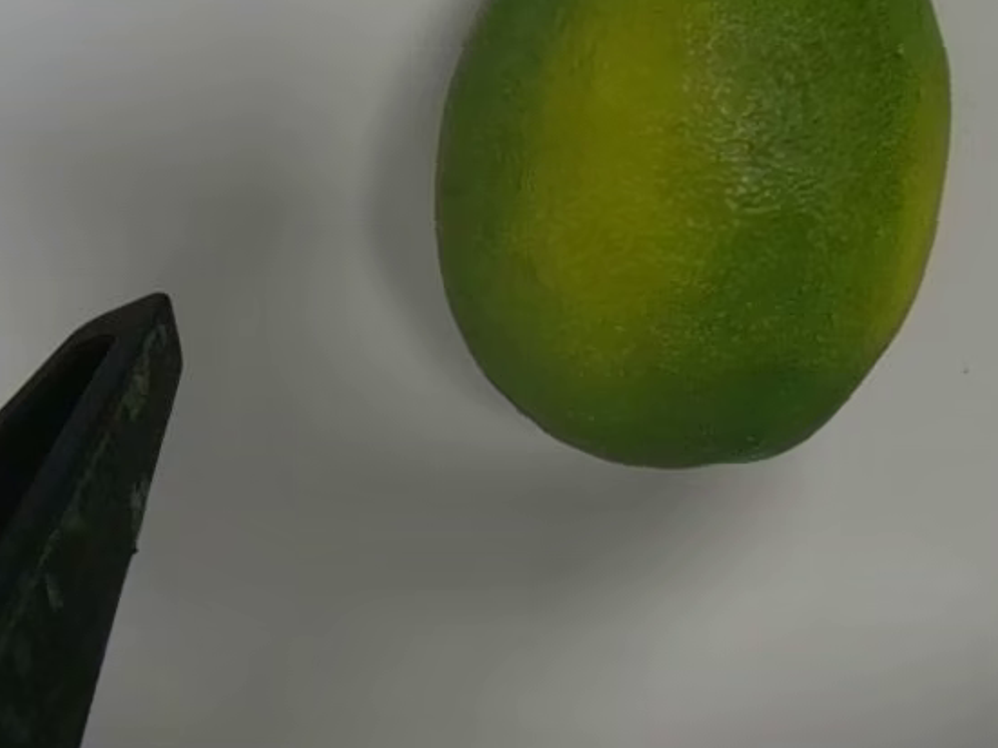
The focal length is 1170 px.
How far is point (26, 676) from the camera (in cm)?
8.2
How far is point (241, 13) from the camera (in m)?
0.191
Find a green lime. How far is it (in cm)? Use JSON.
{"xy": [694, 133], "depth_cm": 12.9}
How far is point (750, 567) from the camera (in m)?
0.237
